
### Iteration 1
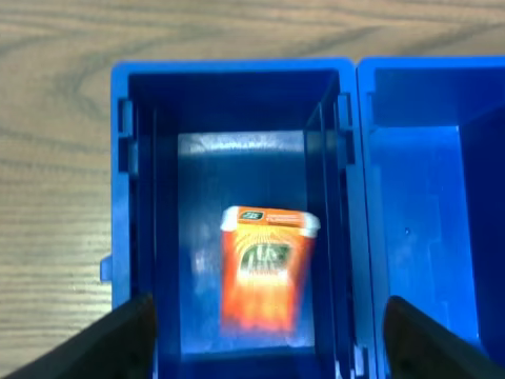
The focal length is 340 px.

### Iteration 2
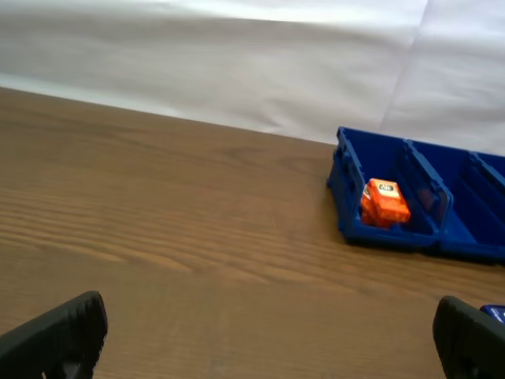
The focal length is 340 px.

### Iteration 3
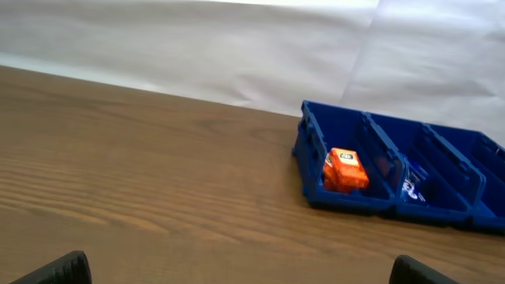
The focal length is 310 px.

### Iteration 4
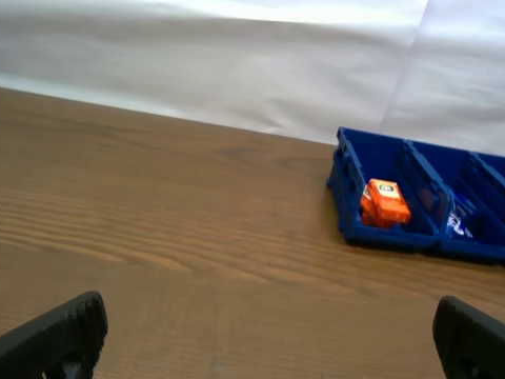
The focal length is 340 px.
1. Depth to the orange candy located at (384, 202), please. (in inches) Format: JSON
{"estimate_in": 15.3}
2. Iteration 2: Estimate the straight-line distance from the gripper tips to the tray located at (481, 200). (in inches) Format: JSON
{"estimate_in": 17.6}
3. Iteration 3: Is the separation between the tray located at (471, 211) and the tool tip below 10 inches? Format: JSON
{"estimate": false}
